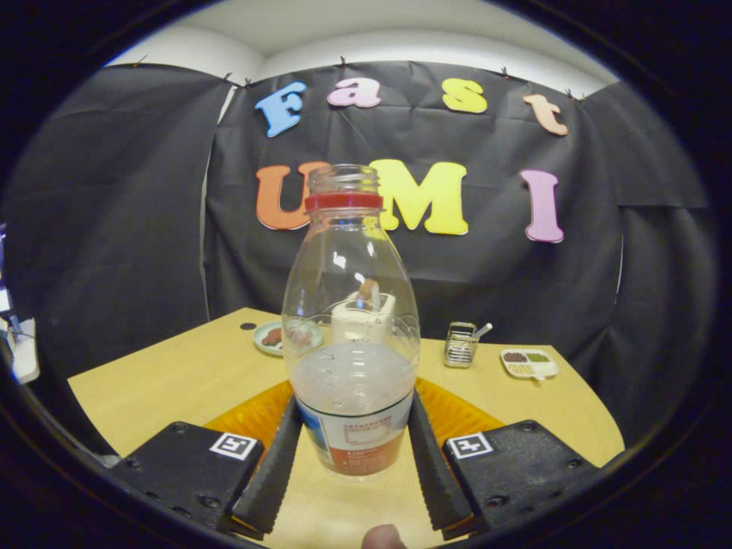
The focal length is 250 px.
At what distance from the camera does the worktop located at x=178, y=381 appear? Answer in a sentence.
That's 39.8cm.
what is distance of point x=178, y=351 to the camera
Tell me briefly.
Maybe 52.5cm.
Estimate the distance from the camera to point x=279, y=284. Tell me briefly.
Maybe 94.4cm.
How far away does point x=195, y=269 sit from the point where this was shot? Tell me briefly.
98.3cm from the camera.
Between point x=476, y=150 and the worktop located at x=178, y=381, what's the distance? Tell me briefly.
120.9cm or so.
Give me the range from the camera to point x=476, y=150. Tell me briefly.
74.9cm from the camera.
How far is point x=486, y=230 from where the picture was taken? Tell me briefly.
Close to 75.4cm.
